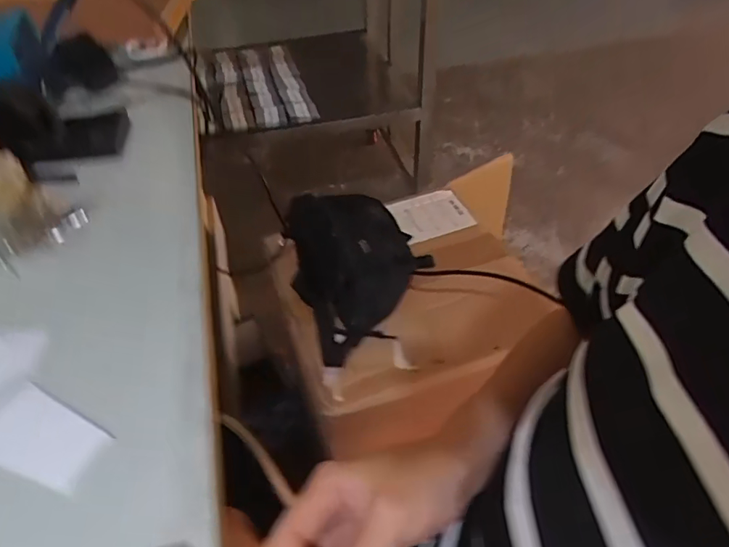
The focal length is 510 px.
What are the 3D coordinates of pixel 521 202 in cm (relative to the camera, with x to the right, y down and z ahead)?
(48.6, -22.0, 156.1)

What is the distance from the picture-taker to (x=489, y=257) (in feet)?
2.506

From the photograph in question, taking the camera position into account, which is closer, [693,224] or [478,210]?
[693,224]

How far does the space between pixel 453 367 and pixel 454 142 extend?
142.7 cm

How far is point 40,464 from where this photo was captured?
0.993 feet

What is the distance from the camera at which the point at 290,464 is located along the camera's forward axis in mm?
977

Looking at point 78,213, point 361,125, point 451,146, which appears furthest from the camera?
point 451,146

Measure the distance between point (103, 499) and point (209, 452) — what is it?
0.061m

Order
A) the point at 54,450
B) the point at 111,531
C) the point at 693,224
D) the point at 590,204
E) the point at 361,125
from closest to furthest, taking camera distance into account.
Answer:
the point at 693,224, the point at 111,531, the point at 54,450, the point at 361,125, the point at 590,204

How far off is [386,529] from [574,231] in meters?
1.614

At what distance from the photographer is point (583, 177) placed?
164.2 cm

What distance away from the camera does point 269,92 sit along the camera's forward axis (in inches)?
60.83

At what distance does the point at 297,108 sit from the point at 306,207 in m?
0.641

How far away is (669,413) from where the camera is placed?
0.218 m

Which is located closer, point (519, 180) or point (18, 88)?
point (18, 88)

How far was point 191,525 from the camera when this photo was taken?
27.4 cm

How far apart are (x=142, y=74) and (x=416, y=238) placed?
1.508 ft

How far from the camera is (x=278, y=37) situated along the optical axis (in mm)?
1958

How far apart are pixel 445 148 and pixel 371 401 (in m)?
1.463

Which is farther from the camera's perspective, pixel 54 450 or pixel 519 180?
pixel 519 180

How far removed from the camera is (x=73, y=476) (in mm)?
297

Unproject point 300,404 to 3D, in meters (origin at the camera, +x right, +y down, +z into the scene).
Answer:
(-0.125, 0.258, 0.995)

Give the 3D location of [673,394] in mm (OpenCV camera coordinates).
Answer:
(134, 52, 219)
